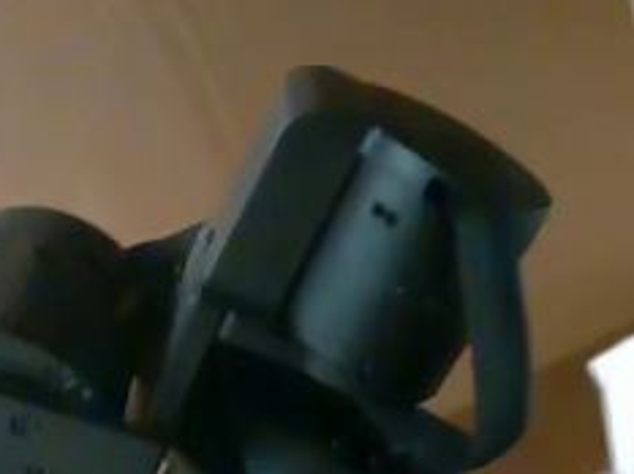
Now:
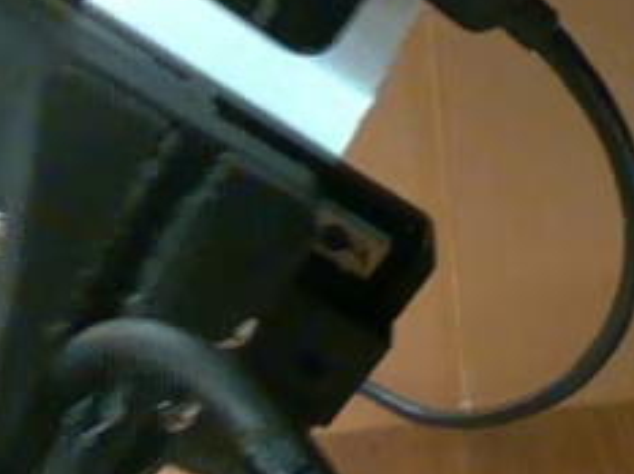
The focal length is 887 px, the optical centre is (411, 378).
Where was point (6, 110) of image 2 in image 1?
moved
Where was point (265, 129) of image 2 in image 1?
moved
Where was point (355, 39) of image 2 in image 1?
moved
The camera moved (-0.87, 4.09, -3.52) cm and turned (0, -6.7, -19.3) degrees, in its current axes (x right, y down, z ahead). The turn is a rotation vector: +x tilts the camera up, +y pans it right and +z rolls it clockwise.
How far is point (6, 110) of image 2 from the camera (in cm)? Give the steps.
Match in image 1: it moved, so can't triangulate
Depth ≈ 14.9 cm
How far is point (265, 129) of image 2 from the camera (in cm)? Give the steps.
Match in image 1: it moved, so can't triangulate
Depth ≈ 16.1 cm
